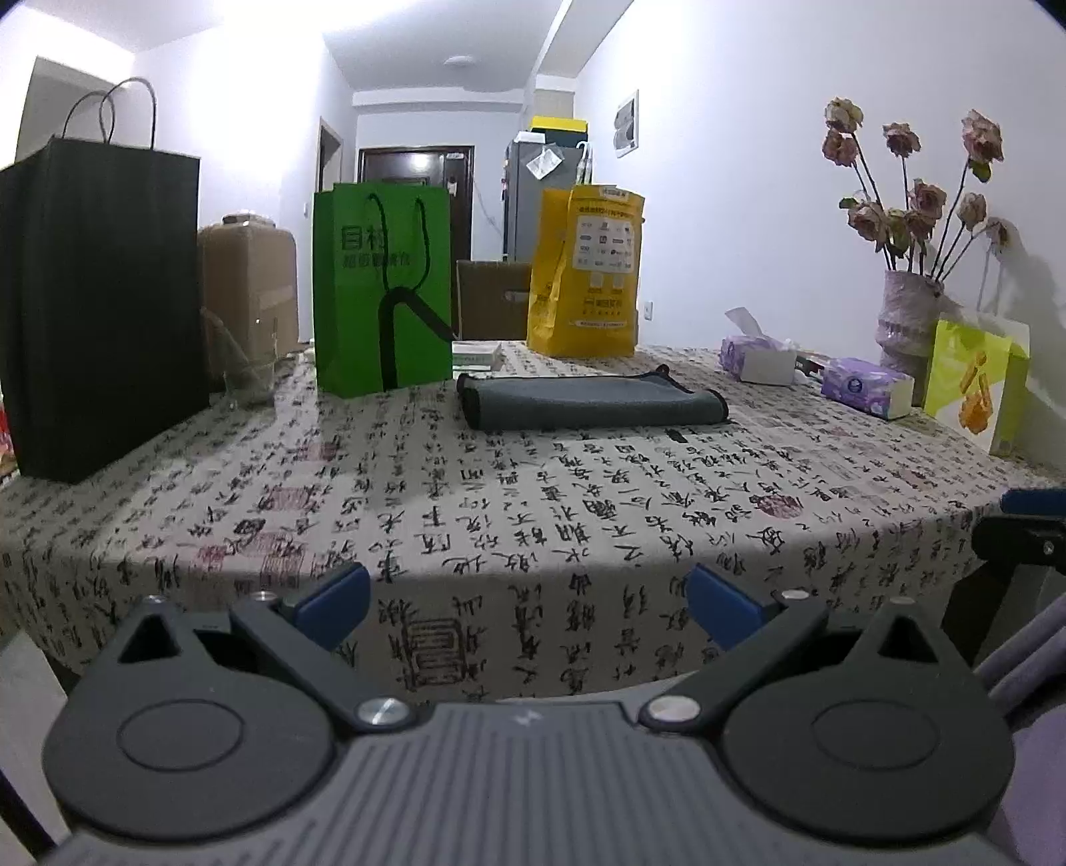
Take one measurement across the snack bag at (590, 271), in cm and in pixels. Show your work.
Real span ≈ 18.9 cm
Edges: (532, 268), (638, 274)
Apparent span = √((638 - 532)² + (274 - 268)²) = 106 px
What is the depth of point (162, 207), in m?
0.382
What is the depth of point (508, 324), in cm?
153.2
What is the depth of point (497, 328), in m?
1.530
